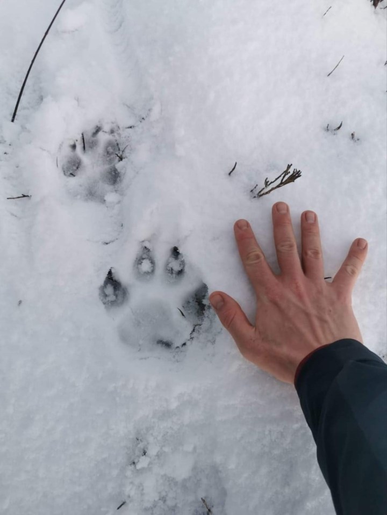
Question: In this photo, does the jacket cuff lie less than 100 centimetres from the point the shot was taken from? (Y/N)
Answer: Y

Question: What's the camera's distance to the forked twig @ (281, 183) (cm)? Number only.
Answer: 54.5

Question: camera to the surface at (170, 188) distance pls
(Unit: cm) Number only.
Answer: 55.5

